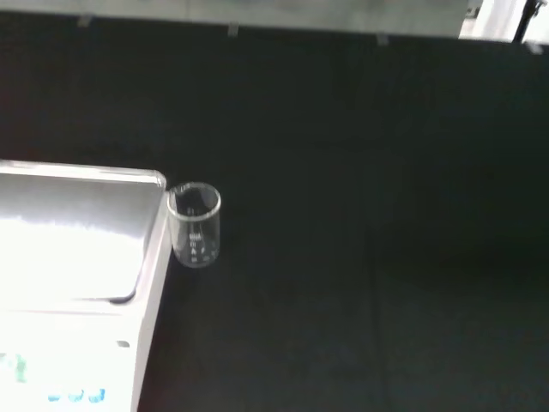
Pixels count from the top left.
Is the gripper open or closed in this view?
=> The gripper is not visible.
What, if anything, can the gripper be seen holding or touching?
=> Nothing that can be seen.
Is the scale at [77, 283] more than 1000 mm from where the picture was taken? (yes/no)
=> no
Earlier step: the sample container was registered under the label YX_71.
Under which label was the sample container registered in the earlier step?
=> The sample container was registered under the label YX_71.
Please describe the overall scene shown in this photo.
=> A clear glass beaker with white markings stands on a black surface. To its left, partly out of frame, is a white device with a shiny metal plate on top, which resembles a laboratory scale. A grey area is visible beyond the far edge of the black surface.
